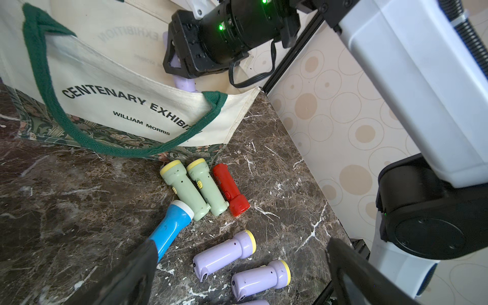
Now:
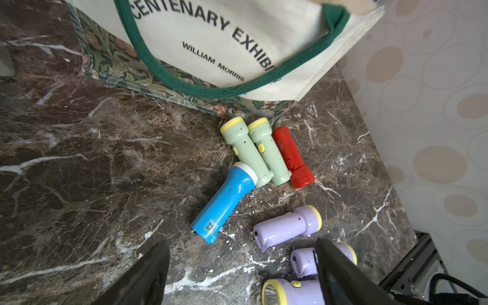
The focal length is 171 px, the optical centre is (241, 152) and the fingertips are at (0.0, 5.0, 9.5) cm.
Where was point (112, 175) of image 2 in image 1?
[42, 230]
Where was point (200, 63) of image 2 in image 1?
[131, 124]
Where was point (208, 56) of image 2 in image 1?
[136, 120]
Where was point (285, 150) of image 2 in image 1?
[222, 183]
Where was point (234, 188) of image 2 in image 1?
[170, 225]
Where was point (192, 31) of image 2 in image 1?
[119, 105]
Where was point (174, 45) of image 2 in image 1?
[106, 113]
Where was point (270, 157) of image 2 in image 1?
[207, 191]
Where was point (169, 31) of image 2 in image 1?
[100, 105]
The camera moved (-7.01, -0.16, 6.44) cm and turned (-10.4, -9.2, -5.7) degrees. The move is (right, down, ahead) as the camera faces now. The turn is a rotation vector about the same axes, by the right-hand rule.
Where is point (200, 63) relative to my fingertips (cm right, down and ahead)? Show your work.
Match in image 1: (131, 124)
Lens distortion: small
Without the rotation = (131, 124) rotated by (10.4, 9.2, 5.7) degrees = (167, 85)
Shift in x = 167 − 200 = -33 px
Pixels from centre = 167 − 241 = -74 px
Depth = (focal length × move right − pixels from centre × move ahead) ÷ shift = (171 × (-7.01) − (-74) × 6.44) ÷ (-33) = (-1198.71 − (-476.56)) ÷ (-33) = -722.15 ÷ (-33) = 21.9 cm
Right of the camera ≈ -5.3 cm
Down from the camera ≈ -10.7 cm
Offset = (right, down, depth) − fingertips = (-5.3, -10.7, 21.9) − (0.0, 5.0, 9.5) = (-5.3, -15.7, 12.4) cm
If I closed now, would that point be between the fingertips? no
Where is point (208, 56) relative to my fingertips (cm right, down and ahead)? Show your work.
Match in image 1: (136, 120)
Lens distortion: small
Without the rotation = (136, 120) rotated by (10.4, 9.2, 5.7) degrees = (171, 81)
Shift in x = 171 − 208 = -37 px
Pixels from centre = 171 − 241 = -70 px
Depth = (focal length × move right − pixels from centre × move ahead) ÷ shift = (171 × (-7.01) − (-70) × 6.44) ÷ (-37) = (-1198.71 − (-450.8)) ÷ (-37) = -747.91 ÷ (-37) = 20.2 cm
Right of the camera ≈ -3.9 cm
Down from the camera ≈ -10.6 cm
Offset = (right, down, depth) − fingertips = (-3.9, -10.6, 20.2) − (0.0, 5.0, 9.5) = (-3.9, -15.6, 10.7) cm
If I closed now, would that point be between the fingertips? no
